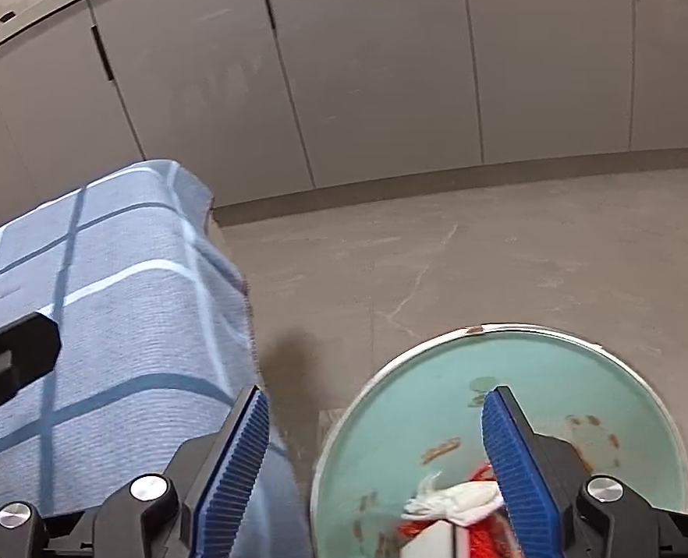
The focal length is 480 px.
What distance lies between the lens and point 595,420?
0.997 ft

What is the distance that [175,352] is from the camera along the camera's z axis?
231 millimetres

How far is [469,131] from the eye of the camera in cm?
109.4

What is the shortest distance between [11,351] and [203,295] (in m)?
0.19

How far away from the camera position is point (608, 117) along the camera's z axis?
1026 mm

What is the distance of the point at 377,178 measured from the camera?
1199 mm

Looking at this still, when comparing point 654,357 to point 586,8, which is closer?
point 654,357

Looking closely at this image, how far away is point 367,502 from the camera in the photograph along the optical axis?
1.051 ft

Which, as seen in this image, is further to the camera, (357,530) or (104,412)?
(357,530)

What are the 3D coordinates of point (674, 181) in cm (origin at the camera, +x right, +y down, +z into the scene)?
(89.3, -26.8, 106.6)

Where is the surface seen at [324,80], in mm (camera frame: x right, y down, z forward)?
(-49, -452, 1035)

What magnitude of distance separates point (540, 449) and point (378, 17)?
40.86 inches

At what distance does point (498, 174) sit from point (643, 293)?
498 mm

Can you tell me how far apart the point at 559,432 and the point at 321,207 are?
1008 mm

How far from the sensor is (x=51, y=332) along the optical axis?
12.2 centimetres

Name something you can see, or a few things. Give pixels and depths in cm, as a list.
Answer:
- mint-green bin (629,389): 25.3 cm

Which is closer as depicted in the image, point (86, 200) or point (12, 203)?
point (86, 200)

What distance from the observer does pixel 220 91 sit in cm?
105.9
